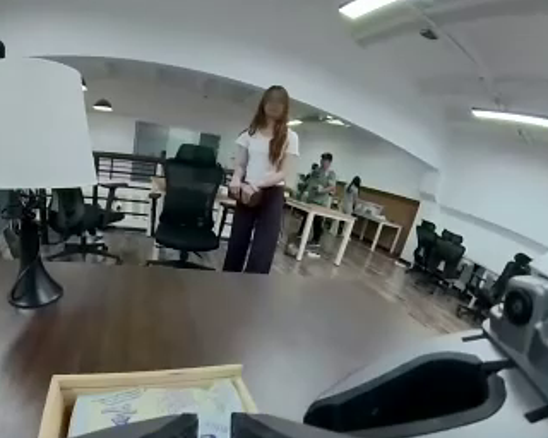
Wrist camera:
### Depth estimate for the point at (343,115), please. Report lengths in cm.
402.9 centimetres

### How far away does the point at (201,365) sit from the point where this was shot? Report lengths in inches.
11.3 inches

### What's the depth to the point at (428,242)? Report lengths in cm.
446.3 centimetres

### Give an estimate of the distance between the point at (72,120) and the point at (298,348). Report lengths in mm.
484 millimetres

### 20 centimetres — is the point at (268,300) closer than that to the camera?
no

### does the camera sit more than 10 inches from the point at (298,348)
yes

